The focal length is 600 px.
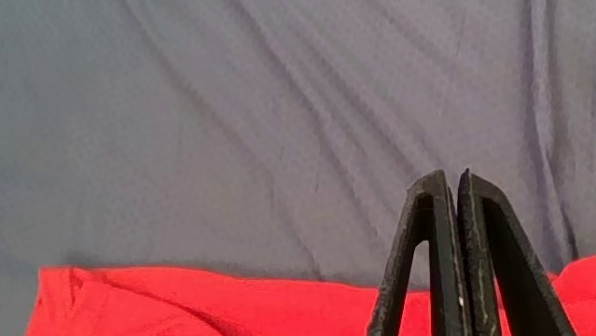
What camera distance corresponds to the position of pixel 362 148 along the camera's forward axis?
1.401 feet

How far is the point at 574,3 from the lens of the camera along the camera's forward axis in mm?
405

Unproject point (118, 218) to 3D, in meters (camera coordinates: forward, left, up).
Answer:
(0.485, 0.132, -0.040)

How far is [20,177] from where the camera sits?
53.1 centimetres

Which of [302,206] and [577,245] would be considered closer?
[577,245]

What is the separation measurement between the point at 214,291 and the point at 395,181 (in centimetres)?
14.6

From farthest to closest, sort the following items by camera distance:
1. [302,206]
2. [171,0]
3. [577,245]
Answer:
[171,0] → [302,206] → [577,245]

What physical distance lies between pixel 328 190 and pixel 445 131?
9.1 cm

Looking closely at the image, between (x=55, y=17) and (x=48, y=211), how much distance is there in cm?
17.6

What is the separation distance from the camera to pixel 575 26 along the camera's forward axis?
0.40m

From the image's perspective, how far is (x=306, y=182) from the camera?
435mm

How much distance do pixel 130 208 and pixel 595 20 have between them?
367 mm

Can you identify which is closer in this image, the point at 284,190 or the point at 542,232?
the point at 542,232

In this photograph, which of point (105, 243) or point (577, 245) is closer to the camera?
point (577, 245)

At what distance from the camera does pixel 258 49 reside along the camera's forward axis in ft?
1.60

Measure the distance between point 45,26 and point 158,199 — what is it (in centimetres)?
20.7

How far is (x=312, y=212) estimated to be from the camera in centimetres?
42.6

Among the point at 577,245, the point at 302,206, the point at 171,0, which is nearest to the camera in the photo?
the point at 577,245

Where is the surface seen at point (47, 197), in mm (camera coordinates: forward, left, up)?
(515, 194, -25)

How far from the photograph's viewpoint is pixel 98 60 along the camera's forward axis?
0.54 metres

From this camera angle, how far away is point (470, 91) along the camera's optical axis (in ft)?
1.35

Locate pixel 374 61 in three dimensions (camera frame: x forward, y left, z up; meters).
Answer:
(0.448, -0.058, 0.078)

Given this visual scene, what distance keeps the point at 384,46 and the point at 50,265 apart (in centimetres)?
30.4
